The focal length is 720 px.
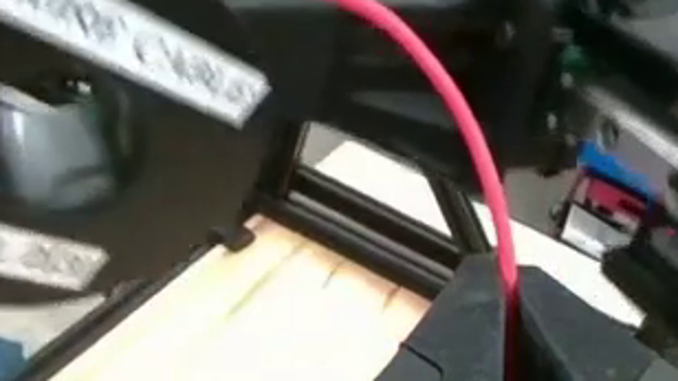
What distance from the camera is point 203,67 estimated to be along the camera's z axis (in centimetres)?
11.7

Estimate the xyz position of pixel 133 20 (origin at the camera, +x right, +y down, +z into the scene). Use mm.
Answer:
(-29, -25, 108)

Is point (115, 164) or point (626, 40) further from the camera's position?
point (626, 40)

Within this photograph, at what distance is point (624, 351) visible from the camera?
7.1 cm

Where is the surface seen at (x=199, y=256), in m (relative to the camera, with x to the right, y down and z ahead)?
(-0.103, 0.050, 0.564)

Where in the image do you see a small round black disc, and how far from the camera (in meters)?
(20,120), 0.109 meters

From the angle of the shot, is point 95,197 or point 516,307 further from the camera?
point 95,197

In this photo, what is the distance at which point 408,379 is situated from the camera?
6.7cm

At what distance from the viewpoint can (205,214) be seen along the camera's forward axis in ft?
0.436

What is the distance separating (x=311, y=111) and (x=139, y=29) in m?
0.046

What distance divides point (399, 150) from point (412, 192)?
22.05 inches

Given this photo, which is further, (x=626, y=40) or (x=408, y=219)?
(x=408, y=219)

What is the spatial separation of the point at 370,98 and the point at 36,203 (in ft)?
0.216

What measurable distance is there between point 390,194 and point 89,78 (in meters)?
0.592

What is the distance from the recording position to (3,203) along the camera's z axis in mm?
114

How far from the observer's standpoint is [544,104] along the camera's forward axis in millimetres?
149

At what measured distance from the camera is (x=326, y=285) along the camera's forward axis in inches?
22.58

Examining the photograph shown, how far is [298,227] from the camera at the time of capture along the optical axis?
0.618 meters

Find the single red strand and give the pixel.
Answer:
(502, 241)
